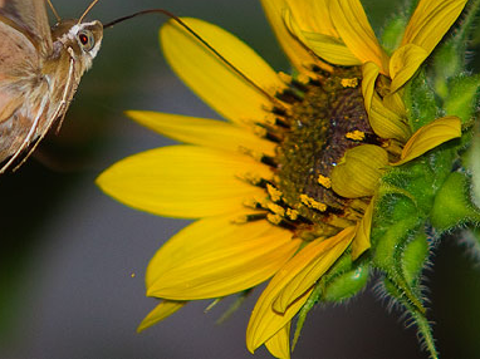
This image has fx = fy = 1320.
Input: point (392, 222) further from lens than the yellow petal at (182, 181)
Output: no
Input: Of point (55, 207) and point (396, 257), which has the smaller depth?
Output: point (396, 257)
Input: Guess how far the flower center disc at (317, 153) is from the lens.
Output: approximately 18.0 cm
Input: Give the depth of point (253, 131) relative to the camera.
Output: approximately 18.8 cm
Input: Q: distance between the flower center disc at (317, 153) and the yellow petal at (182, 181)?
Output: approximately 1.9 cm
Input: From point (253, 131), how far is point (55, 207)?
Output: approximately 5.0 cm
